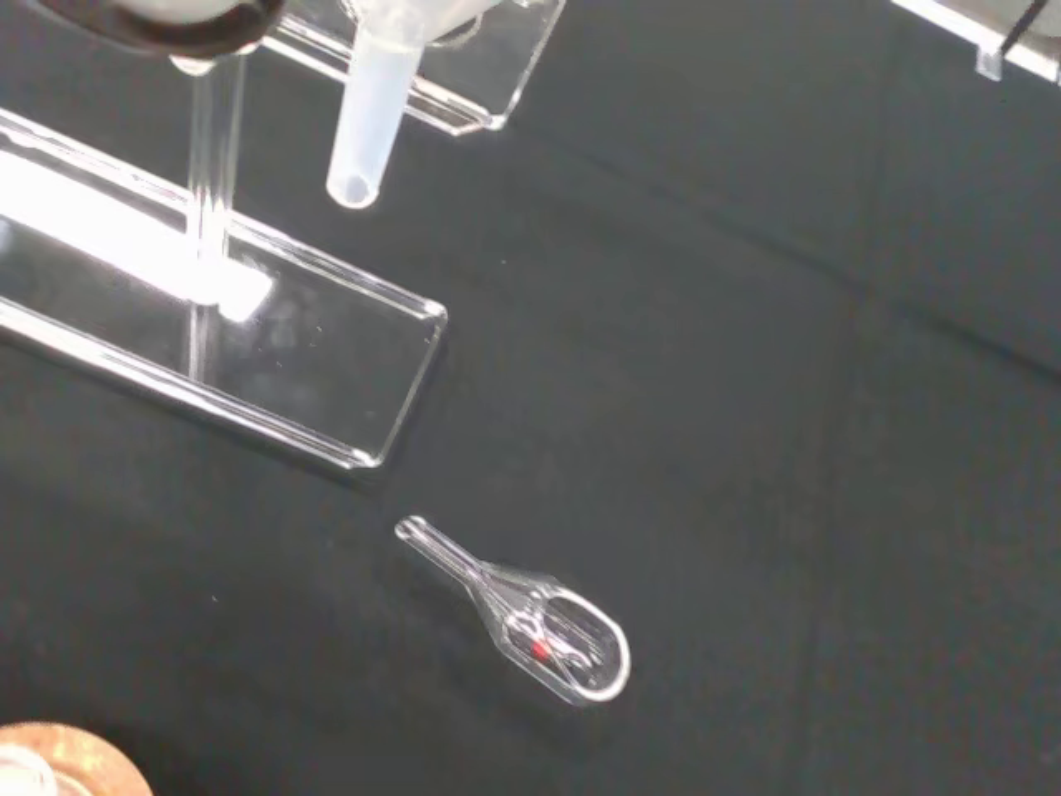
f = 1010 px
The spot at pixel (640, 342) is 0.0 inches above the table.
